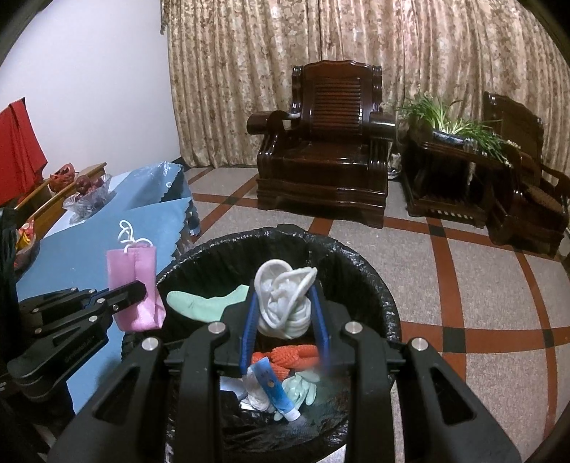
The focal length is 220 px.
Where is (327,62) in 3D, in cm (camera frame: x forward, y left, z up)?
(130.9, -32.2, 129.8)

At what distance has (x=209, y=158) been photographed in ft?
7.64

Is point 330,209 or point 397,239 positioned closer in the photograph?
point 397,239

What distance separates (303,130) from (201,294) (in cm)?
153.4

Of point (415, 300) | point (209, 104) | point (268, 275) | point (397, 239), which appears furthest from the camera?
point (209, 104)

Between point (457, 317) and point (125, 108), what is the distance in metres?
2.89

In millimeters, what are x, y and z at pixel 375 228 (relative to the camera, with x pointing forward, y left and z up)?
(1175, -506, 18)

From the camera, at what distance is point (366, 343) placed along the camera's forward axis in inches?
2.61

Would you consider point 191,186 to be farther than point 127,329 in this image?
Yes

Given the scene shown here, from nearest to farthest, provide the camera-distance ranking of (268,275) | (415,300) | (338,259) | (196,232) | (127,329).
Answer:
(268,275) → (127,329) → (338,259) → (415,300) → (196,232)

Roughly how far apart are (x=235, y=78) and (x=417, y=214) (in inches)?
77.79

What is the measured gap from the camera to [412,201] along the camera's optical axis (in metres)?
1.23

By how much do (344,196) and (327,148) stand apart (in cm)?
39.9

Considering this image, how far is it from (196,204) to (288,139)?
85.1 centimetres

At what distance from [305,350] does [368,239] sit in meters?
0.86

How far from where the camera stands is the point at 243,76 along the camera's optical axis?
1.71 meters

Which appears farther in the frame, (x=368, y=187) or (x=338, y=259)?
(x=368, y=187)

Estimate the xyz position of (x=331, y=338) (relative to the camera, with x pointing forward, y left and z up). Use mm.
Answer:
(73, -17, -39)

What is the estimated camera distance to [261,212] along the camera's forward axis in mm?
1428

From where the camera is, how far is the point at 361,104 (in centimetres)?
134.5

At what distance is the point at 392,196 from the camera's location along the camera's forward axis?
1.46 metres

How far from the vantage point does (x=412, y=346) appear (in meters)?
0.06

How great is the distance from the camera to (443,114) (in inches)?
38.19
